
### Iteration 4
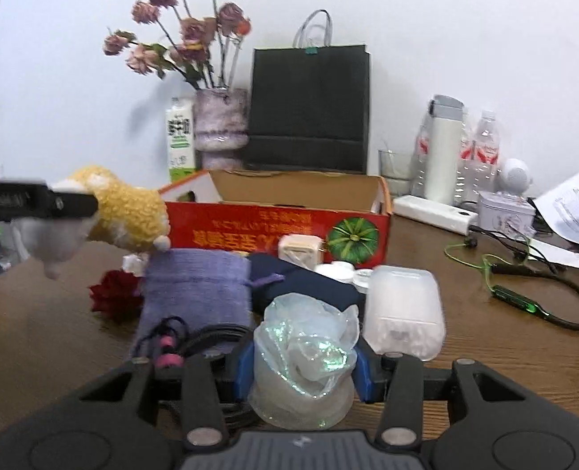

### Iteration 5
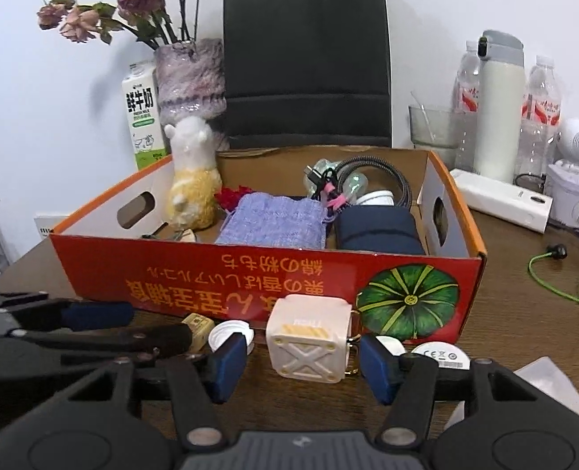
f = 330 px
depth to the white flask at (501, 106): 0.339 m
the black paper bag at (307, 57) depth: 0.428 m
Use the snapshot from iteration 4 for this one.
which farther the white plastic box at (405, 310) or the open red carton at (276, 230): The open red carton
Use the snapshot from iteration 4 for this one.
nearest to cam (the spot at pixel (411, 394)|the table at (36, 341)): The spot at pixel (411, 394)
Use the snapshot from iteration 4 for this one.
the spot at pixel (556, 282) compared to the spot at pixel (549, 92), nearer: The spot at pixel (556, 282)
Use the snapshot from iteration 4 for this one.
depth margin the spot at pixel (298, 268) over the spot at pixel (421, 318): 0.089 m
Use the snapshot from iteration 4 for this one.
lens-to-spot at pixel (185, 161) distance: 0.781 m
